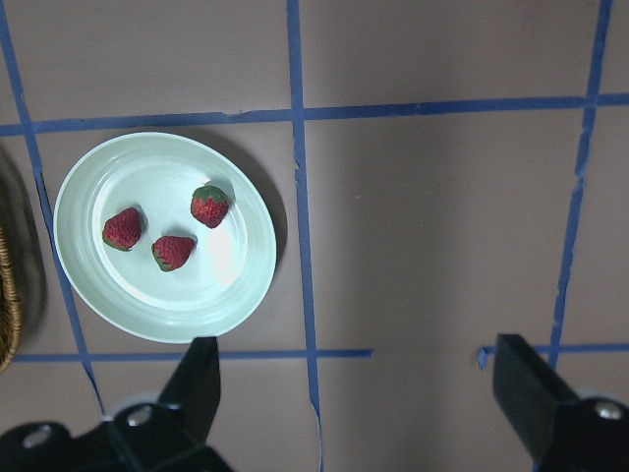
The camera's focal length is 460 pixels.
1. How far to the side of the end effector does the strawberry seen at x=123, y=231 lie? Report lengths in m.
Left 0.19 meters
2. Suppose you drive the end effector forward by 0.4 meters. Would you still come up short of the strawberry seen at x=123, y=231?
Nope
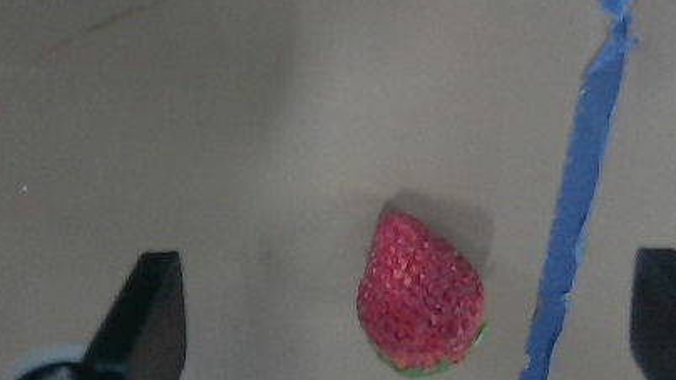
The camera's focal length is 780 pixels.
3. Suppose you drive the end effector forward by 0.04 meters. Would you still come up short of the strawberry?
Nope
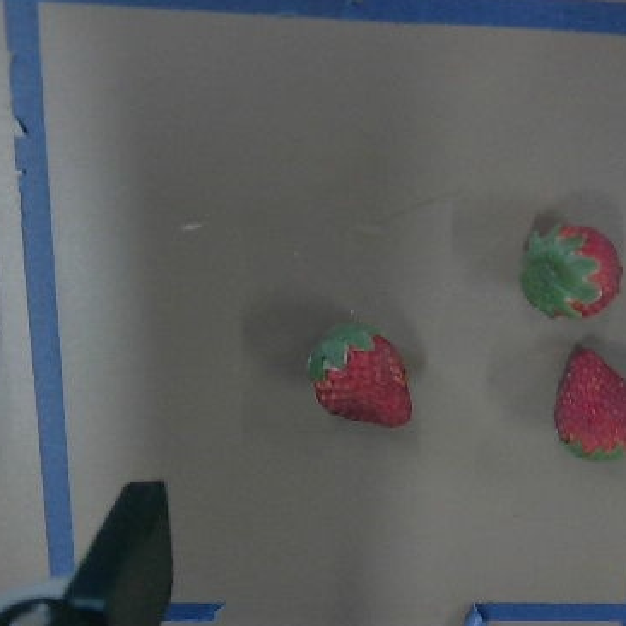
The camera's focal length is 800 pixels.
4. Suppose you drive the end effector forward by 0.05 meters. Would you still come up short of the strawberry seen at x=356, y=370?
Yep
